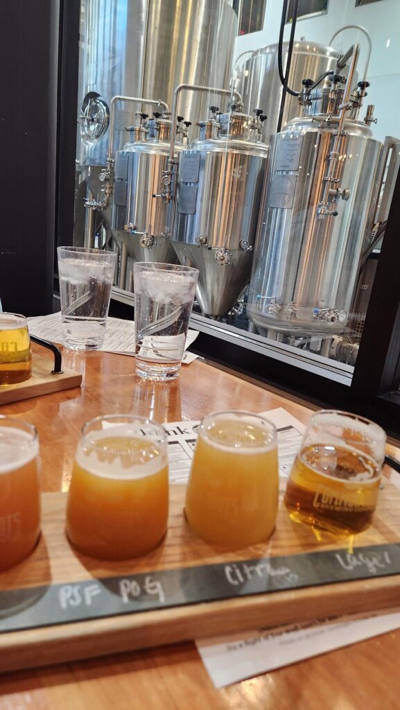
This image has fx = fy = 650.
At what distance from the camera does the paper menu near (111, 338) appear? Tell me briefly.
=> Estimated at 827 mm.
how far away is the paper menu near (111, 338) from the beer tasting glass near (118, 488)
Tell me briefly.
=> My estimate is 408 mm.
the camera and the beer tasting glass near (118, 488) more than 900 mm apart? Answer yes or no.
=> No.
Find the depth of point (306, 208). Tell me briefly.
=> 1167 mm.
Quick sanity check: point (292, 274) more than 600 mm out from the camera? Answer yes or no.
=> Yes.
